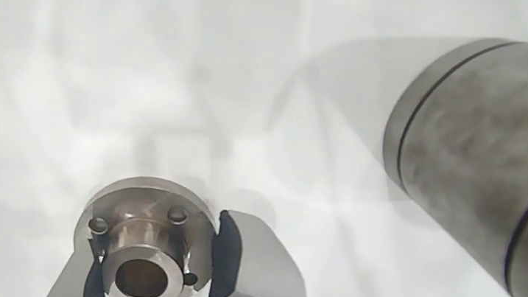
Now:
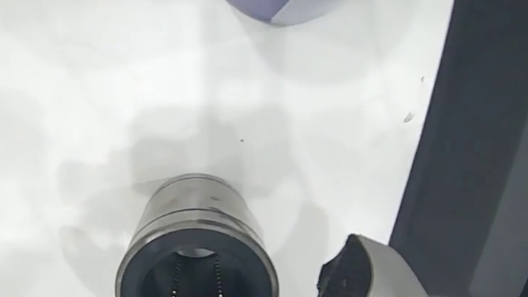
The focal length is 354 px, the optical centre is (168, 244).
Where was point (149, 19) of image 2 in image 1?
out of view
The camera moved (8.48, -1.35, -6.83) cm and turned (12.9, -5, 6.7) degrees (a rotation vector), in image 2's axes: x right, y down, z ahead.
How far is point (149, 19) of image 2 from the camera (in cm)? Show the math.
Same point in image 1: out of view, so can't triangulate
Depth ≈ 14.1 cm
